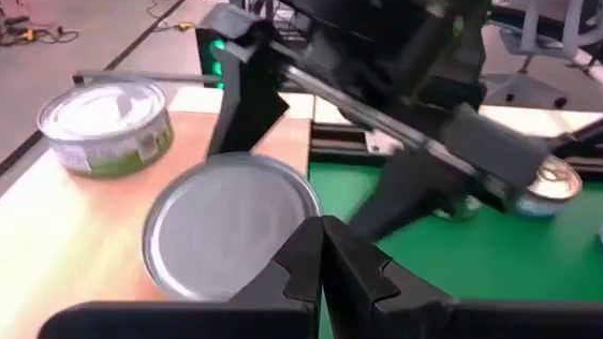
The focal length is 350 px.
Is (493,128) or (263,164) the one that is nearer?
(493,128)

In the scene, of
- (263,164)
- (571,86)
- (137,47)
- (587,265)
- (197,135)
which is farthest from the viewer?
(137,47)

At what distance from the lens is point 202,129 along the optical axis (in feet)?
0.911

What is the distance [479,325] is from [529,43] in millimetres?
2226

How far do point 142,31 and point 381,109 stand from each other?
3.194 m

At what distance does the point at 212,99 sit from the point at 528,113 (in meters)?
0.512

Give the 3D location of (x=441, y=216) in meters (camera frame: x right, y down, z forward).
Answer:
(0.165, 0.055, 0.412)

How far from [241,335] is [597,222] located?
0.520 meters

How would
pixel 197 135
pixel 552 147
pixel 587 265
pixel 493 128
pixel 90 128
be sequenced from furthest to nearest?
pixel 552 147, pixel 587 265, pixel 197 135, pixel 90 128, pixel 493 128

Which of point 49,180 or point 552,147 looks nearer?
point 49,180

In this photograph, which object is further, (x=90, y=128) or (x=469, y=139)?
(x=90, y=128)

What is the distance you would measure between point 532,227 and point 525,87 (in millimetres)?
2156

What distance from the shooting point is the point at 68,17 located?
3033 millimetres

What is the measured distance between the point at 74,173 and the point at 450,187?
0.232 metres

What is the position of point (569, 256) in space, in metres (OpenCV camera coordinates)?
(0.287, 0.094, 0.375)

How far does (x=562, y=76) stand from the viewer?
240.0 centimetres

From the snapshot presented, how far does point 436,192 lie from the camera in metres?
0.123

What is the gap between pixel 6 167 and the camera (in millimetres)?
1574

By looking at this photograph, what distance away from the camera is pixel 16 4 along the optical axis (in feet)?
10.259

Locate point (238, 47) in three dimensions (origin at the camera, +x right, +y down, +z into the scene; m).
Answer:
(-0.032, -0.062, 0.176)

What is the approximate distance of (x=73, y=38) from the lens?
2710mm

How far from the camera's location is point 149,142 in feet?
0.778

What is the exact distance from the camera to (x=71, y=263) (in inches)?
7.11
